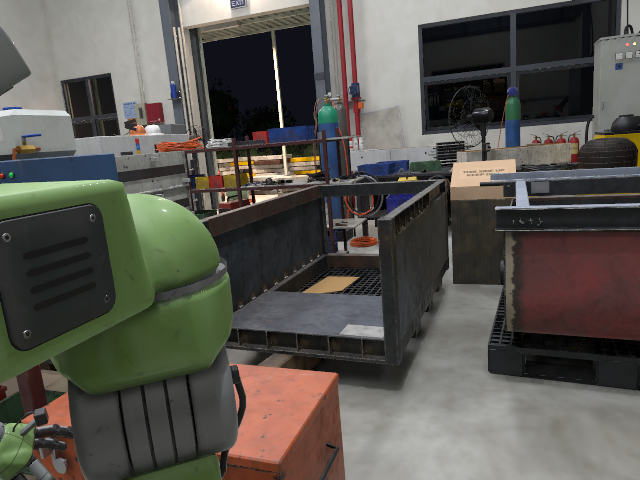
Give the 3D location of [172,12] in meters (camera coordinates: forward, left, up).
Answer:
(9.064, 2.727, 4.206)

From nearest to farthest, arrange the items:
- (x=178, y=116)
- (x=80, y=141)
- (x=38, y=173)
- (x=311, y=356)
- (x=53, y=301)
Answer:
(x=53, y=301) < (x=38, y=173) < (x=311, y=356) < (x=80, y=141) < (x=178, y=116)

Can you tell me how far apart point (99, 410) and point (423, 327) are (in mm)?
2953

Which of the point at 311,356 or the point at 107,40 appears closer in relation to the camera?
the point at 311,356

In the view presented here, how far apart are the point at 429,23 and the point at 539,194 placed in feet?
18.654

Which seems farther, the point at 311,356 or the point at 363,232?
the point at 363,232

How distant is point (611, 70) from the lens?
584.2cm

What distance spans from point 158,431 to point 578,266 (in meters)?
2.067

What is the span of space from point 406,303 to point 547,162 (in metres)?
3.884

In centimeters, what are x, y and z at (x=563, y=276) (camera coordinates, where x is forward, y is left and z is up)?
(206.5, -102.6, -15.4)

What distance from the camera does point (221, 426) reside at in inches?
14.09

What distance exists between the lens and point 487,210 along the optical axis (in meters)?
3.751

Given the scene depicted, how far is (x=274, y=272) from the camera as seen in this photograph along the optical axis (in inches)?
131.97

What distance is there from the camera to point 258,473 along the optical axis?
1.086m

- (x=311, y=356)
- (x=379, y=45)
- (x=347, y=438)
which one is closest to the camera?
(x=347, y=438)

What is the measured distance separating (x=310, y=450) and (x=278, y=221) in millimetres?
2280

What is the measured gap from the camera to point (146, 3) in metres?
9.274

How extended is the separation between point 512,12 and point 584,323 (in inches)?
261.21

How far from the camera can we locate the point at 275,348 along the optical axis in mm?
2559

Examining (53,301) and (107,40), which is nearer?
(53,301)

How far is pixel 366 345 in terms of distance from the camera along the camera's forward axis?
93.87 inches

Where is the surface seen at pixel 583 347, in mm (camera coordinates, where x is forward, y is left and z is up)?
(2362, -1270, -518)

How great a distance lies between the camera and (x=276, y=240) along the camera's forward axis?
3379mm
